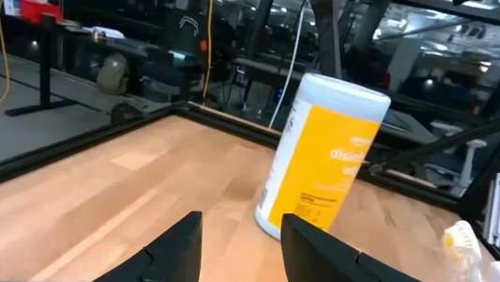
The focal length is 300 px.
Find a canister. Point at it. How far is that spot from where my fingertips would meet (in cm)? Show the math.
Where the fingertips would meet: pixel (241, 225), depth ≈ 11.0 cm
Canister: pixel (323, 155), depth ≈ 35.3 cm
Ahead = object depth - fingertip depth = 35.3 - 11.0 = 24.3 cm
Right of the fingertips ≈ 11.8 cm
Down from the fingertips ≈ -3.8 cm
Straight-line distance = √(ahead² + right² + down²) = √(24.3² + 11.8² + (-3.8)²) = 27.3 cm
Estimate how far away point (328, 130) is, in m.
0.342
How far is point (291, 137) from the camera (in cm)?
37.7
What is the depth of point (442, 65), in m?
2.889
